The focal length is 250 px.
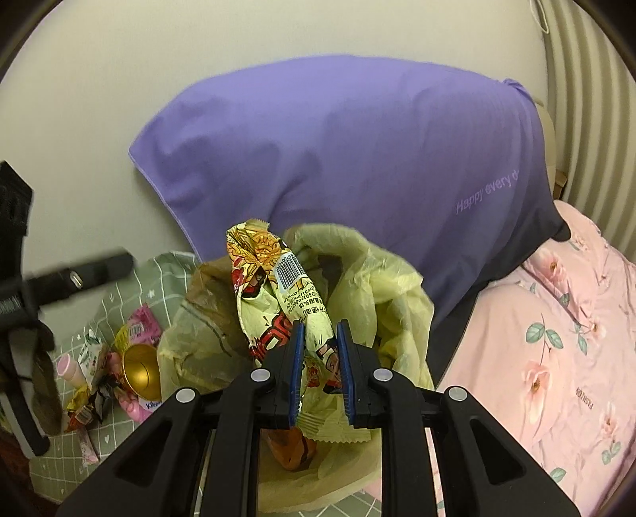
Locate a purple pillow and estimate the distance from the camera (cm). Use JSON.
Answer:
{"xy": [358, 159], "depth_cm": 26.5}

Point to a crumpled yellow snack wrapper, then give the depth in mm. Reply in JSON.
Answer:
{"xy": [278, 294], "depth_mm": 131}

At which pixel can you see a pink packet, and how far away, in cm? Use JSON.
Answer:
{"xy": [145, 324], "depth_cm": 26.7}

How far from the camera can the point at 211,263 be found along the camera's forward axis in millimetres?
223

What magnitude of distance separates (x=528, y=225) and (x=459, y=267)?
1.328ft

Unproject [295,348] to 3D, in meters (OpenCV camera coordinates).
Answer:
(-0.010, 0.033, 0.096)

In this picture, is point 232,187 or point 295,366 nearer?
point 295,366

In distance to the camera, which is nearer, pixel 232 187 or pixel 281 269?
pixel 281 269

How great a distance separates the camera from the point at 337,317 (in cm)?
16.7

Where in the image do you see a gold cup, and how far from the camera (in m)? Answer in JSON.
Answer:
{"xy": [139, 370], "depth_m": 0.217}

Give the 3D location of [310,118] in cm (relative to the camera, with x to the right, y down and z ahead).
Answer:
(-0.9, -16.5, 23.7)

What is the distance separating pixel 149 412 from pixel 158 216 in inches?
11.37

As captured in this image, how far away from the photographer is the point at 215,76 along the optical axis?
237 millimetres

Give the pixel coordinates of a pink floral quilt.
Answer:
[557,358]

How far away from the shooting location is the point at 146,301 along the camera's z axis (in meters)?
0.302

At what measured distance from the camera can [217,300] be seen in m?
0.226

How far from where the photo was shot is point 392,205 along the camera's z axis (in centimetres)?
31.3

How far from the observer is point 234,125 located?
0.229m

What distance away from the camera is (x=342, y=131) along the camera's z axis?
0.818 feet

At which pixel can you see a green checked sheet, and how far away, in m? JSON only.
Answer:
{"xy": [119, 302], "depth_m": 0.304}

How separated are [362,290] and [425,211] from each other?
0.846 feet

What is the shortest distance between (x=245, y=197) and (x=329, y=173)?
9.6 centimetres

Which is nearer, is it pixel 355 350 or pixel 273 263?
pixel 355 350
